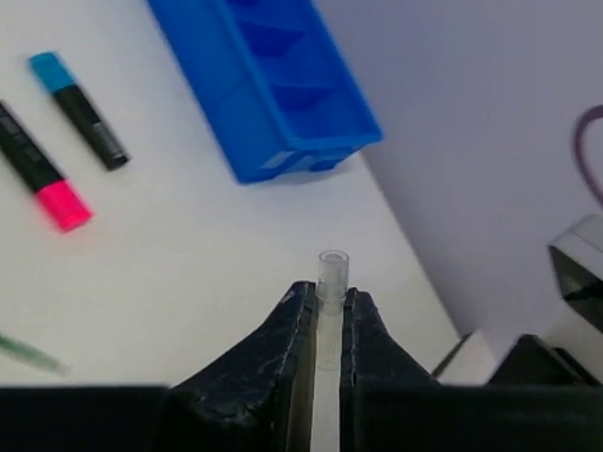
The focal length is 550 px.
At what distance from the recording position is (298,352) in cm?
9.6

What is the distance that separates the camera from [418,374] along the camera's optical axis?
0.282 feet

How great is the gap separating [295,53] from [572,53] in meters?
0.348

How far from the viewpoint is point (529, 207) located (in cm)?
71.2

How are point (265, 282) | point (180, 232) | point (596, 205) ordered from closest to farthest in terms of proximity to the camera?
point (180, 232) → point (265, 282) → point (596, 205)

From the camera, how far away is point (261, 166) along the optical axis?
0.551 meters

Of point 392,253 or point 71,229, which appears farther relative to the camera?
point 392,253

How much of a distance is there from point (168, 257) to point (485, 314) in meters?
0.500

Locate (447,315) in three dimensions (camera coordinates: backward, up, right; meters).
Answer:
(-0.767, -0.129, 0.209)

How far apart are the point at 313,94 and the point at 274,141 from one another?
0.576ft

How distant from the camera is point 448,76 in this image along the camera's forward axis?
74.0 centimetres

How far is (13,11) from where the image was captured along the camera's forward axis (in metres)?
0.474

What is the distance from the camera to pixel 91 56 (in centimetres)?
51.3

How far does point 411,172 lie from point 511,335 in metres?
0.278

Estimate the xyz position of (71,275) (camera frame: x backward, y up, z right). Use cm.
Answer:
(-40.2, -3.5, -16.1)

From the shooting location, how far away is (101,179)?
1.503ft

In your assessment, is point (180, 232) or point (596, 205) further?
point (596, 205)
